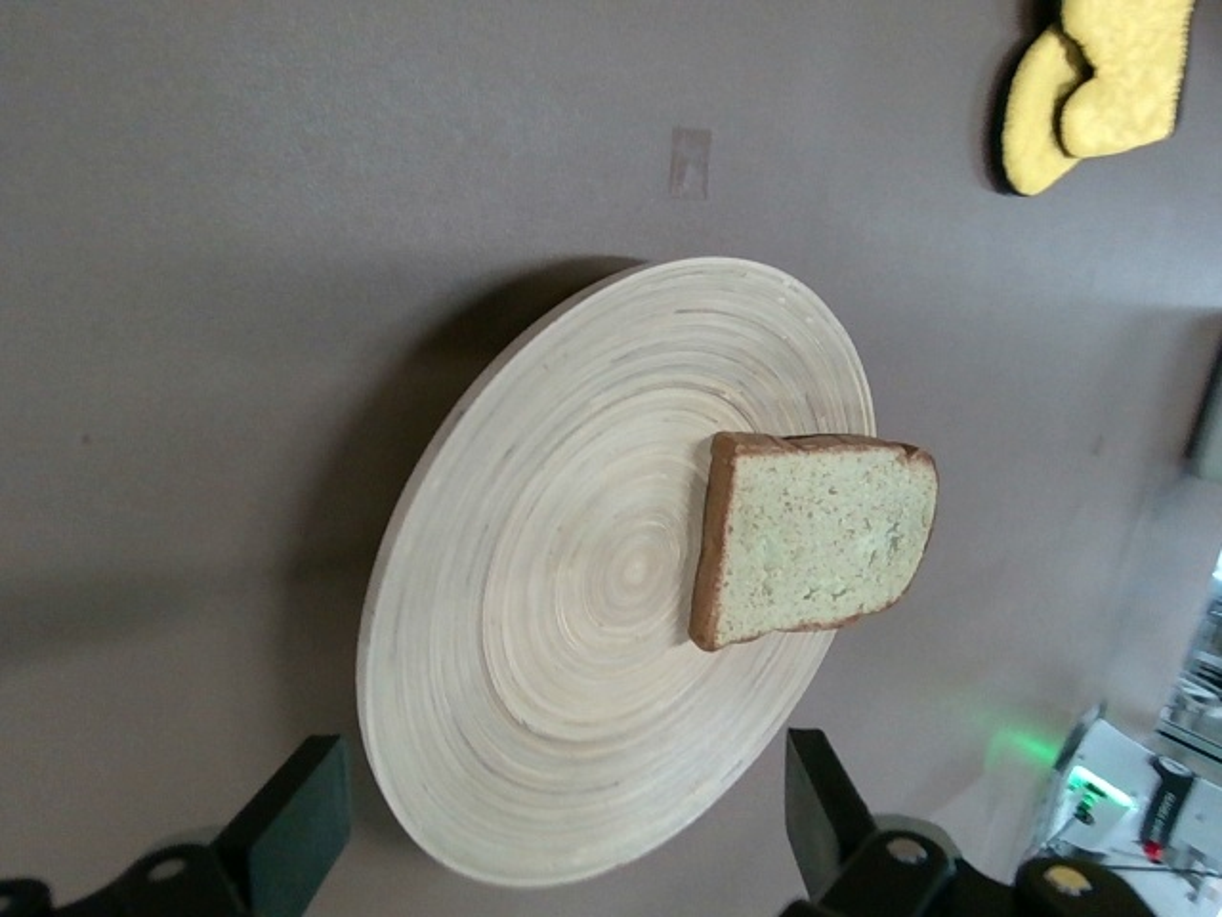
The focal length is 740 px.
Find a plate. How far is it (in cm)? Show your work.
Pixel: (573, 612)
Endpoints: (446, 866), (784, 274)
Size in pixels = √((784 − 446)² + (866 − 274)²) = 682 px
Real size ≈ 28.7 cm
Distance from the camera = focal length × real size / size in pixels = 740 × 28.7 / 682 = 31.1 cm
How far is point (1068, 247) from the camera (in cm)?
59.9
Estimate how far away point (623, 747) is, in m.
0.38
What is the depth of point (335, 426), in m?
0.26
